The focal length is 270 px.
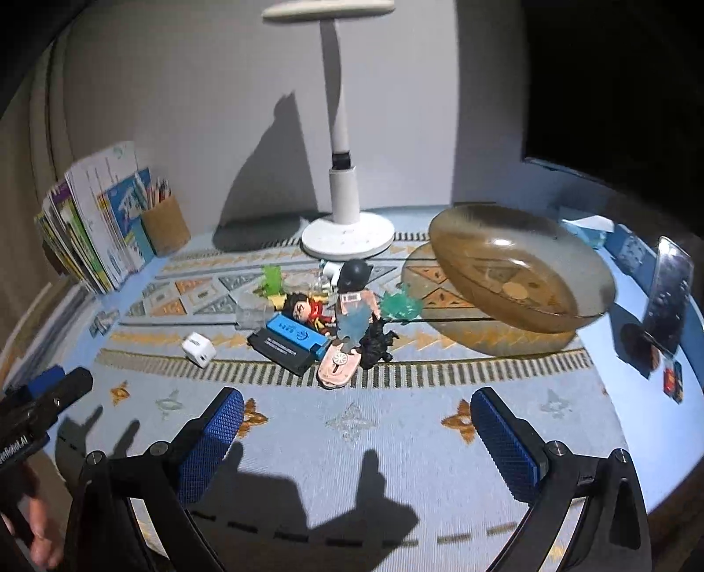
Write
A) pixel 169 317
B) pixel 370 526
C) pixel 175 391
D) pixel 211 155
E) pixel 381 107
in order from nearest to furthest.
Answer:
pixel 370 526 < pixel 175 391 < pixel 169 317 < pixel 381 107 < pixel 211 155

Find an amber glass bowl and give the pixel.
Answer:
(519,268)

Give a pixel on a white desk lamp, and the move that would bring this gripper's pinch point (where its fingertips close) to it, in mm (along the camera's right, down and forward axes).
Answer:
(346, 193), offset (-16, -232, 290)

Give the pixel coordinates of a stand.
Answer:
[669, 295]

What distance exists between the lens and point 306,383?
25.2cm

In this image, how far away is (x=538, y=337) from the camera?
0.266 m

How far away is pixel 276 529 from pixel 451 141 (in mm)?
589

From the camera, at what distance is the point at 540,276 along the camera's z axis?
34.8cm

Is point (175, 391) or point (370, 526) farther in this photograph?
point (175, 391)

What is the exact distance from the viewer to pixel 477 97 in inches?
13.16

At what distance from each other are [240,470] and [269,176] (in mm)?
497

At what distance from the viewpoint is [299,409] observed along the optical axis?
0.757 feet

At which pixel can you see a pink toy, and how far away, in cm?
(336,365), 25.4 cm

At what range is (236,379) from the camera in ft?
0.841

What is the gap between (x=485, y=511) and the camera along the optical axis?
146 millimetres

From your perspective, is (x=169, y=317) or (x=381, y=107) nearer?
(x=169, y=317)

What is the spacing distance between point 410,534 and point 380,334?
0.181 metres

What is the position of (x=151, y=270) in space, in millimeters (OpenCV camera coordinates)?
(-433, -88, 455)

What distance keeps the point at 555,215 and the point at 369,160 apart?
1.335 feet

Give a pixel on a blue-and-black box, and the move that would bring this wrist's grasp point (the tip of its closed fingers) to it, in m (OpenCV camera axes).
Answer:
(288, 339), offset (-0.071, -0.008, 0.150)

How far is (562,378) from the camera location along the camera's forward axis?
0.725 ft

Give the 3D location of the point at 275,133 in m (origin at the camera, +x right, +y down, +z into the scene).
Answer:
(-0.148, -0.333, 0.410)

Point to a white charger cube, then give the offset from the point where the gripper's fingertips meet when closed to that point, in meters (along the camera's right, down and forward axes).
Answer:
(199,348), offset (-0.168, 0.003, 0.127)
